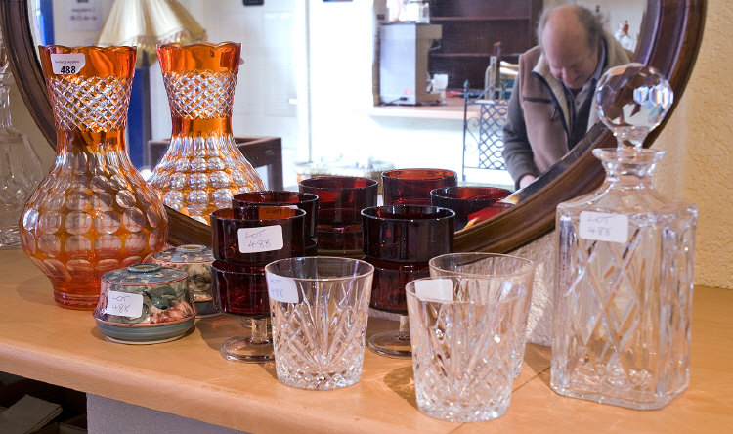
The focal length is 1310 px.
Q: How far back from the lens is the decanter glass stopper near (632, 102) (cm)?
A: Estimated at 96.1 cm.
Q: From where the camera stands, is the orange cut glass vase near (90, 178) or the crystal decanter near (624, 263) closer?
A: The crystal decanter is closer to the camera.
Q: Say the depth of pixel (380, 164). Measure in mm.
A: Looks like 1194 mm.
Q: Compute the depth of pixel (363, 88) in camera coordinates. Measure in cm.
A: Pixel (363, 88) sits about 119.1 cm away.
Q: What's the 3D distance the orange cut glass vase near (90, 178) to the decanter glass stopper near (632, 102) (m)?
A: Close to 0.515 m.
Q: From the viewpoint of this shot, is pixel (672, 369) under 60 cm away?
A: no
